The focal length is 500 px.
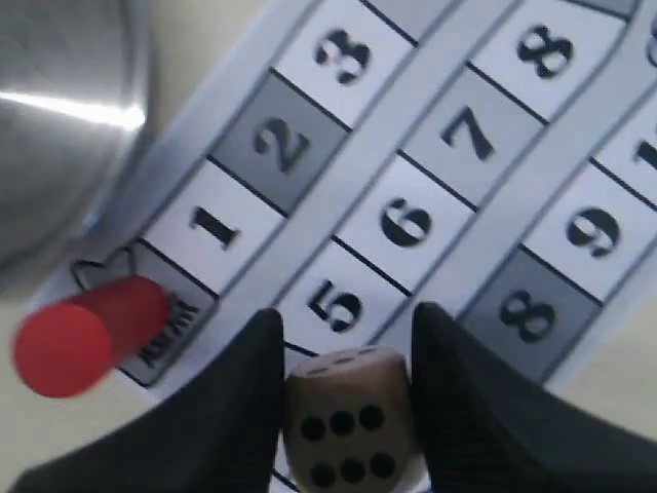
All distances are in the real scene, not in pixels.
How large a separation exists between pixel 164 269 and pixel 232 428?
0.17 metres

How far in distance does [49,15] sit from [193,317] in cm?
14.2

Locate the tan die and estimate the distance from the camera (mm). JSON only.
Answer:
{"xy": [352, 419], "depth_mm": 108}

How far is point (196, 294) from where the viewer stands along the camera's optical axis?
225mm

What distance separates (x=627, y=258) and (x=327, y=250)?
0.422ft

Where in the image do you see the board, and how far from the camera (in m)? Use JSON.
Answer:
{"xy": [576, 135], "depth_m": 0.216}

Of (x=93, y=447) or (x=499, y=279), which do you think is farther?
(x=499, y=279)

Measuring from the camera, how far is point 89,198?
176 mm

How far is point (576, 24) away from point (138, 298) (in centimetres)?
21.2

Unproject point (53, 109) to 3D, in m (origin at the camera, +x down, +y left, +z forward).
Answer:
(-0.051, 0.117, 0.219)

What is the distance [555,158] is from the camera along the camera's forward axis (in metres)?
0.22

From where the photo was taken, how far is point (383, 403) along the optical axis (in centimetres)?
10.6

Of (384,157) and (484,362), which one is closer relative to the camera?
(484,362)

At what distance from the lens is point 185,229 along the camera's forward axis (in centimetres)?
22.3

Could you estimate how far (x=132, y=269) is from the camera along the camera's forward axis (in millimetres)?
225

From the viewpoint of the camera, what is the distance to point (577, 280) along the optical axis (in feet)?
0.72

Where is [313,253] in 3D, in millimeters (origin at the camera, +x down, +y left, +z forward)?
(11, 6, 222)

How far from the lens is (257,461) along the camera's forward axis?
3.49 inches

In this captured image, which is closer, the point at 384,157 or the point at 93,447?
the point at 93,447

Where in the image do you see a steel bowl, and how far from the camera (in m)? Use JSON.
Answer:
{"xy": [61, 112], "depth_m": 0.219}
